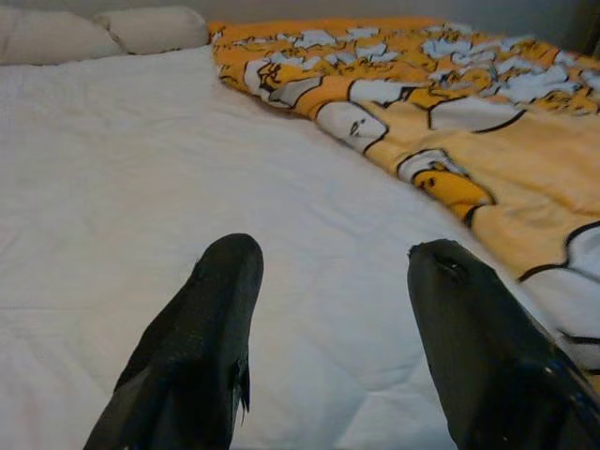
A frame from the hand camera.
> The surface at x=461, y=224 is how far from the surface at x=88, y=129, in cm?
62.6 cm
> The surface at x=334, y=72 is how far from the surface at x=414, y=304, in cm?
83.8 cm
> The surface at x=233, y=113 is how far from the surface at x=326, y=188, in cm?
31.2 cm
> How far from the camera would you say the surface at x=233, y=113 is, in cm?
70.7 cm
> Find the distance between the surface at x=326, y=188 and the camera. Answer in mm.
493 mm
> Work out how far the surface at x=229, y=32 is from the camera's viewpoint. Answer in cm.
116.4 cm
